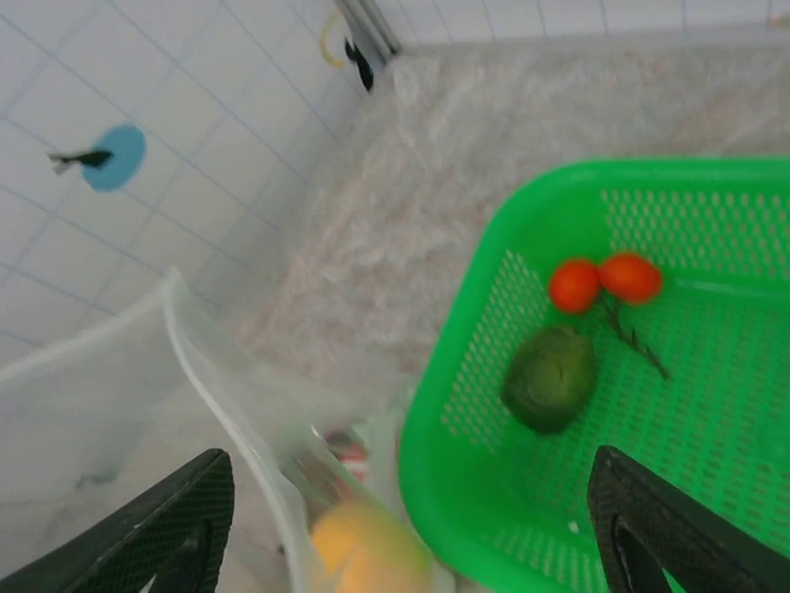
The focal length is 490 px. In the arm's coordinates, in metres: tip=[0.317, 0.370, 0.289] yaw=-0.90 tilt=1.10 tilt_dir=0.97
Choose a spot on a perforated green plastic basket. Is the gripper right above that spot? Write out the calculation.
Perforated green plastic basket: pixel (495, 491)
Where the gripper would land: (632, 560)
Gap right in the picture ≈ -0.076 m
Gap up in the picture ≈ 0.044 m
Picture right, in the arm's axes = (cos(yaw), sin(yaw)) = (cos(-0.90), sin(-0.90)) = (0.622, -0.783)
Picture up, in the arm's axes = (-sin(yaw), cos(yaw)) = (0.783, 0.622)
Move = gap right * picture right + gap up * picture up = -0.076 * (0.622, -0.783) + 0.044 * (0.783, 0.622) = (-0.013, 0.087) m
Target = tip + move = (0.317, 0.370) + (-0.013, 0.087) = (0.304, 0.457) m
Length of the move = sqrt((-0.013)^2 + 0.087^2) = 0.088 m
Lined up (within 0.02 m)? 0.088 >= 0.02, so no
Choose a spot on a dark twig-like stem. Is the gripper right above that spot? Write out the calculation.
Dark twig-like stem: pixel (612, 309)
Where the gripper would land: (632, 560)
Gap right in the picture ≈ 0.027 m (as if seen from straight overhead; perspective puts the point's pixel left of the landing spot)
Gap up in the picture ≈ 0.164 m
Picture right, in the arm's axes = (cos(yaw), sin(yaw)) = (cos(-0.90), sin(-0.90)) = (0.622, -0.783)
Picture up, in the arm's axes = (-sin(yaw), cos(yaw)) = (0.783, 0.622)
Move = gap right * picture right + gap up * picture up = 0.027 * (0.622, -0.783) + 0.164 * (0.783, 0.622) = (0.145, 0.081) m
Target = tip + move = (0.317, 0.370) + (0.145, 0.081) = (0.462, 0.451) m
Length of the move = sqrt(0.145^2 + 0.081^2) = 0.166 m
Lined up (within 0.02 m)? 0.166 >= 0.02, so no
